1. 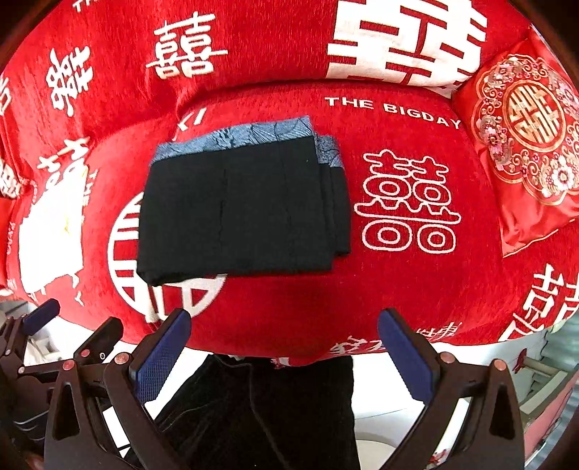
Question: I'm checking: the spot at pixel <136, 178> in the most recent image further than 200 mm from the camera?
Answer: Yes.

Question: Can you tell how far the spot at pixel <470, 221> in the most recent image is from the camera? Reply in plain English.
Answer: The image puts the spot at pixel <470, 221> in the most recent image at a depth of 278 mm.

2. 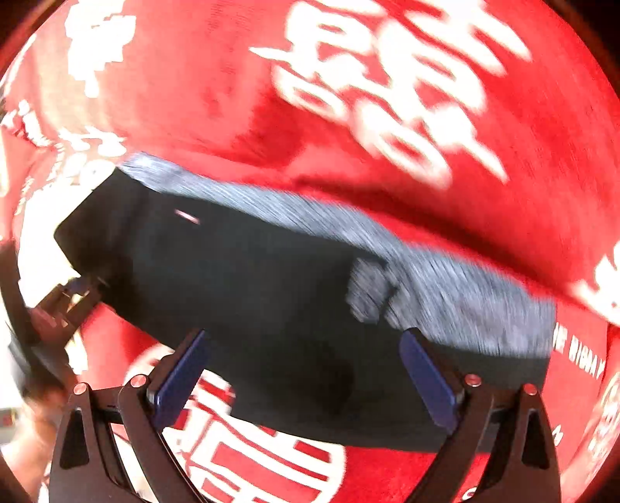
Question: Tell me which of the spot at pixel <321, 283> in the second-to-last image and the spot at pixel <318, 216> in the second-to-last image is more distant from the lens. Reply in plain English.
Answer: From the camera's viewpoint, the farther of the spot at pixel <321, 283> in the second-to-last image and the spot at pixel <318, 216> in the second-to-last image is the spot at pixel <321, 283> in the second-to-last image.

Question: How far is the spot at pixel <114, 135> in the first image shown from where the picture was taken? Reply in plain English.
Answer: The spot at pixel <114, 135> in the first image shown lies at roughly 419 mm from the camera.

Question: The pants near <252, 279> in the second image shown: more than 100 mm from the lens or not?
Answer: Yes.

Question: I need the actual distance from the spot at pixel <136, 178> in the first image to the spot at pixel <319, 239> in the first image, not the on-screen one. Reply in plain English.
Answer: The estimated distance from the spot at pixel <319, 239> in the first image to the spot at pixel <136, 178> in the first image is 392 mm.

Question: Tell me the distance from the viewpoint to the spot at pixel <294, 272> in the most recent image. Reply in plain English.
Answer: The image puts the spot at pixel <294, 272> in the most recent image at a depth of 229 mm.

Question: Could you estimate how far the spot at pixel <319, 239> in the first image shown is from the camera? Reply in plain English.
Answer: From where the picture was taken, the spot at pixel <319, 239> in the first image shown is about 226 mm away.

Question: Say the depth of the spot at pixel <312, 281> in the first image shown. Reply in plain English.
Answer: Measured from the camera, the spot at pixel <312, 281> in the first image shown is 293 mm away.

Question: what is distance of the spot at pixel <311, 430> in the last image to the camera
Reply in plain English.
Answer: The estimated depth of the spot at pixel <311, 430> in the last image from the camera is 170 mm.

